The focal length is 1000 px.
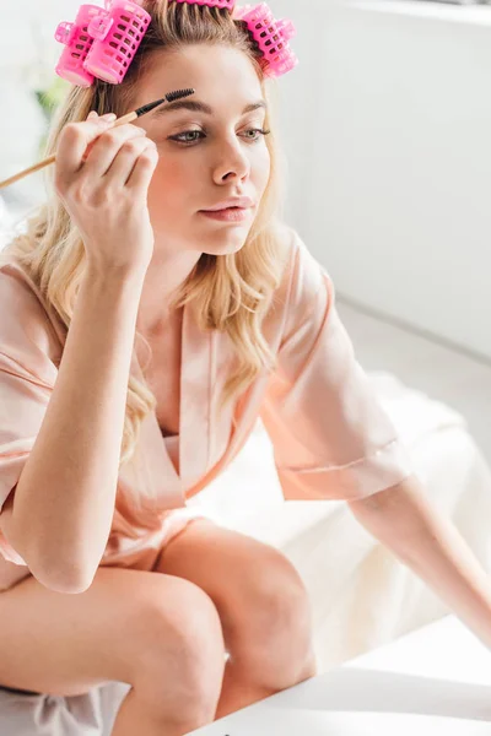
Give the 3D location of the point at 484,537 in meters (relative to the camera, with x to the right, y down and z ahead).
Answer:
(0.40, 0.28, 1.66)

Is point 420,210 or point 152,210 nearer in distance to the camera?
point 152,210

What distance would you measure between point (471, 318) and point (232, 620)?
5.78 feet

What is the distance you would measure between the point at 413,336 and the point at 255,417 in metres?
1.65

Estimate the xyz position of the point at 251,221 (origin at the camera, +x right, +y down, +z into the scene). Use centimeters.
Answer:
(1, -15, 103)

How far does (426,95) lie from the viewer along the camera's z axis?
8.60ft

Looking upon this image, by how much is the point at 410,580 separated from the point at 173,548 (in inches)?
20.5

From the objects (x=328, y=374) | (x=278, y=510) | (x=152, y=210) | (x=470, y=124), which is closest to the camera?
(x=152, y=210)

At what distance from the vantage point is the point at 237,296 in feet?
3.86

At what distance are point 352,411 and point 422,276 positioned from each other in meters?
1.66

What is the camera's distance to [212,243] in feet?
3.29

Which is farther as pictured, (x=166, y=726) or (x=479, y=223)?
(x=479, y=223)

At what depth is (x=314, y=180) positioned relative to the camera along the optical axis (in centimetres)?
303

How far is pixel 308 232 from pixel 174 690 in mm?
2249

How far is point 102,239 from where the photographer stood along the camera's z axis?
0.80 m

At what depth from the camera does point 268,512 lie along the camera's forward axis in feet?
4.75

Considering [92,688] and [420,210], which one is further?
[420,210]

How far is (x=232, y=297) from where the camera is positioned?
1.19 metres

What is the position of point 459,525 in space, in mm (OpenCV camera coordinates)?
(359, 264, 1675)

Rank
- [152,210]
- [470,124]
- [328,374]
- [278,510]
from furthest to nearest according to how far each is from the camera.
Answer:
[470,124] > [278,510] > [328,374] > [152,210]

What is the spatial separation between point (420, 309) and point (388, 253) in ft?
0.61

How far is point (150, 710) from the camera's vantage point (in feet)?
3.38

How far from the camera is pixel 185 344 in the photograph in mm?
1183
